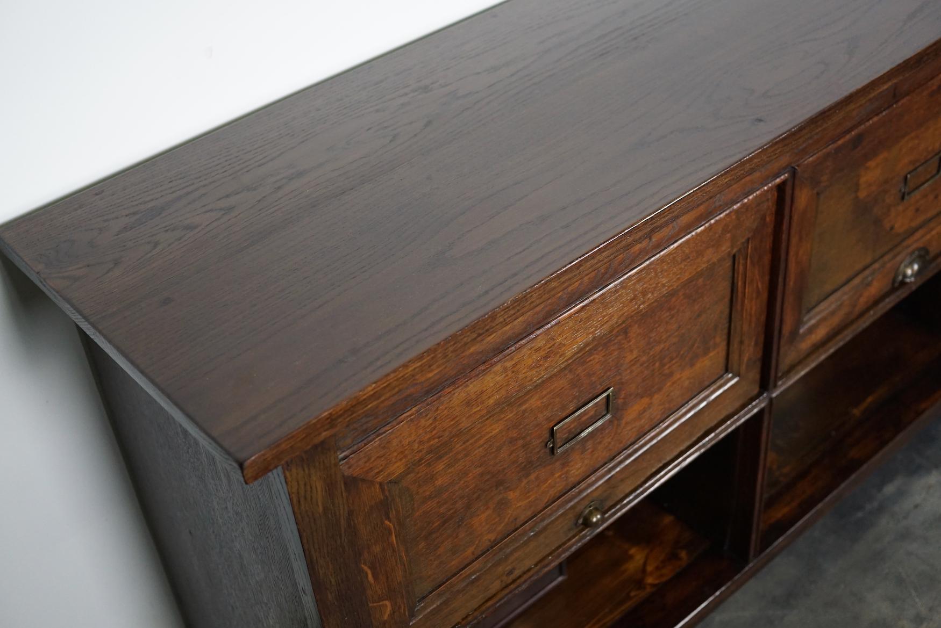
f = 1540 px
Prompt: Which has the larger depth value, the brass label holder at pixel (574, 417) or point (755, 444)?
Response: Point (755, 444).

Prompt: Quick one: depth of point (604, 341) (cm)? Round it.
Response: Roughly 126 cm.

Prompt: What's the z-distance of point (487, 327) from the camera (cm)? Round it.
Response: Roughly 112 cm.

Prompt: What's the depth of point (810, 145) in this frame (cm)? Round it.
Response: Roughly 132 cm.

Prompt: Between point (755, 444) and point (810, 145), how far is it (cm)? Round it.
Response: Roughly 36 cm.

